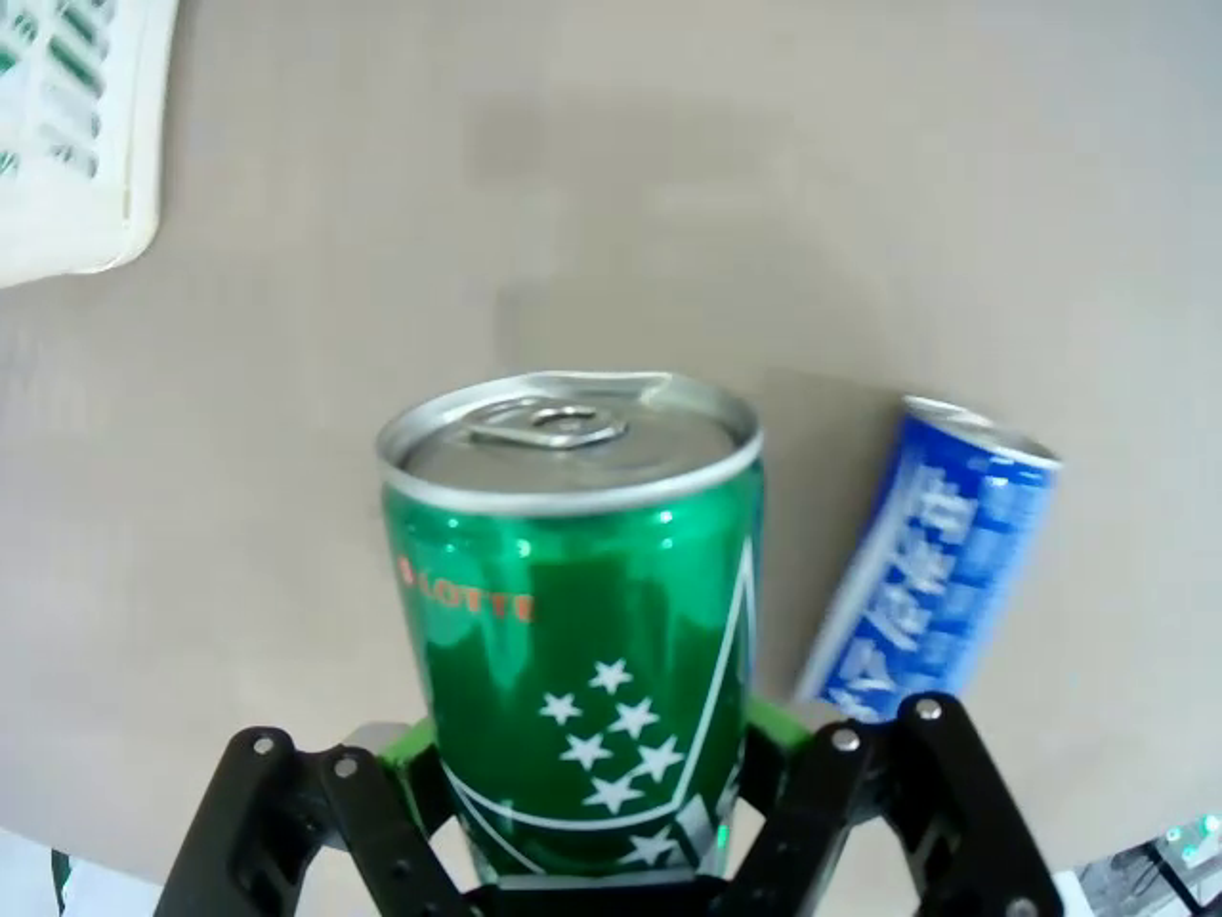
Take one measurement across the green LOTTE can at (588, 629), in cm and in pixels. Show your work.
True size ≈ 5.3 cm
Opposite edges: (409, 629), (753, 629)
Size in the image = 753 − 409 = 344 px
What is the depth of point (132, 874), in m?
0.275
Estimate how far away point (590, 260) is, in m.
0.184
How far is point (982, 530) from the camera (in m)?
0.168
